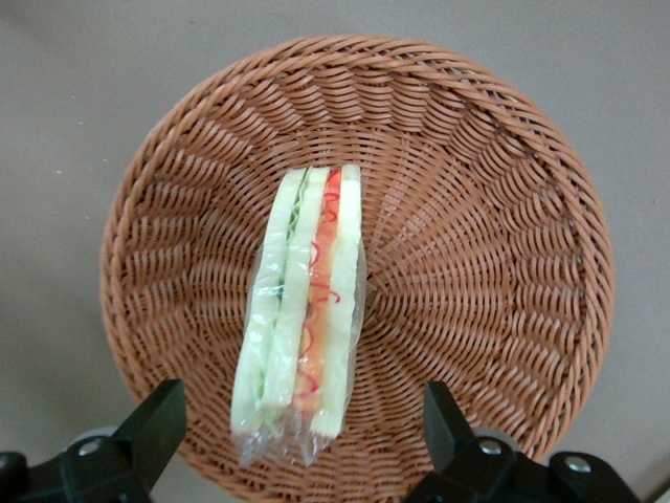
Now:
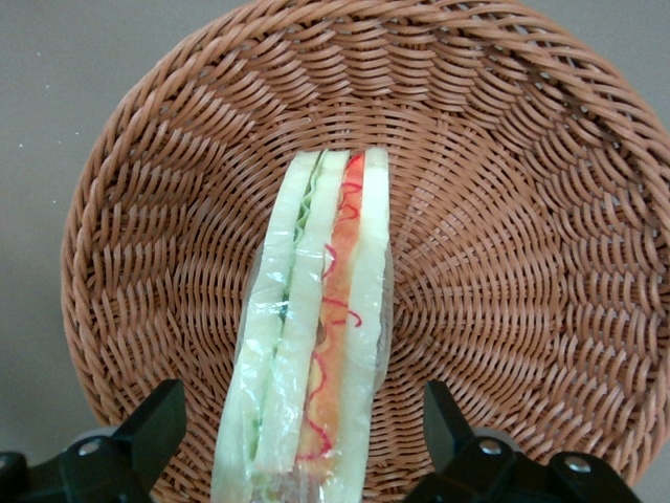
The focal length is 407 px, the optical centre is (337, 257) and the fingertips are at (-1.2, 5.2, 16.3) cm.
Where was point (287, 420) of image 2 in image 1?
[284, 368]
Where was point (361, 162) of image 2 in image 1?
[339, 176]
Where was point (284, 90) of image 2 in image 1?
[275, 120]
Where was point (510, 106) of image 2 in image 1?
[455, 127]
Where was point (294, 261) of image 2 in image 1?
[287, 255]
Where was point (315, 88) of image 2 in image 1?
[300, 117]
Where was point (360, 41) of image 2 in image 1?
[333, 82]
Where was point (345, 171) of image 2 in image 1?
[327, 183]
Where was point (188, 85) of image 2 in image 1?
[200, 121]
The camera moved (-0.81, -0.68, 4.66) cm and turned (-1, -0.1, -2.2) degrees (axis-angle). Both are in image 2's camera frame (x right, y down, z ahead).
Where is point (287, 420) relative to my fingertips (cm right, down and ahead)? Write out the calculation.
In image 1: (284, 368)
Lens distortion: small
Corrected for the turn = (284, 368) rotated by (1, 0.1, 2.2) degrees = (281, 358)
Disparity in y = 358 - 420 = -62 px
Pixels from centre = 358 - 257 = 101 px
Depth = (focal length * move down - pixels from centre * move ahead) / disparity = (407 * (-0.68) - 101 * 4.66) / (-62) = (-276.76 - 470.66) / (-62) = -747.42 / (-62) = 12.1 cm
Right of the camera = (x - centre x) * depth / focal length = (287 - 337) * 12.1 / 407 = -1.5 cm
Down from the camera = (y - centre y) * depth / focal length = (420 - 257) * 12.1 / 407 = 4.8 cm
Offset = (right, down, depth) - fingertips = (-1.5, 4.8, 12.1) - (-1.2, 5.2, 16.3) = (-0.3, -0.4, -4.2) cm
If I closed now, would that point be between the fingertips? maybe
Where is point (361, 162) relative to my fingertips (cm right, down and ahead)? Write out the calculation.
In image 1: (339, 176)
Lens distortion: small, but there's too little parallax to triangulate reliably
Estimated depth ≈ 18.4 cm
Right of the camera = (x - centre x) * depth / focal length = (361 - 337) * 18.4 / 407 = 1.1 cm
Down from the camera = (y - centre y) * depth / focal length = (162 - 257) * 18.4 / 407 = -4.3 cm
Offset = (right, down, depth) - fingertips = (1.1, -4.3, 18.4) - (-1.2, 5.2, 16.3) = (2.3, -9.5, 2.1) cm
If I closed now, would that point be between the fingertips? no
